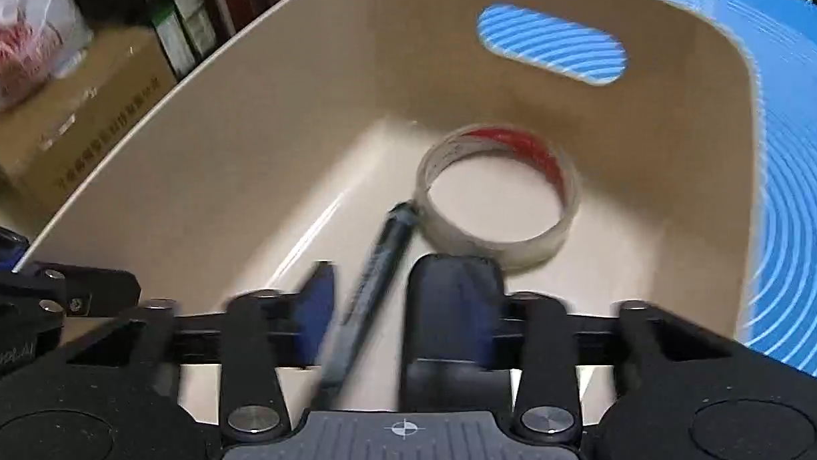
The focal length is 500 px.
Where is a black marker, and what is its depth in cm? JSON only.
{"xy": [401, 222], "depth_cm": 26.5}
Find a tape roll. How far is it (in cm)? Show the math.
Pixel: (467, 141)
Edge pixels: (418, 170), (573, 219)
Span in pixels = √((573 − 418)² + (219 − 170)²) = 163 px
Real span ≈ 8.7 cm
Distance from the camera = focal length × real span / span in pixels = 500 × 8.7 / 163 = 26.7 cm
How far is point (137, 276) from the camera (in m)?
0.182
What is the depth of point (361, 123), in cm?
29.7
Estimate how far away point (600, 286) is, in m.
0.233
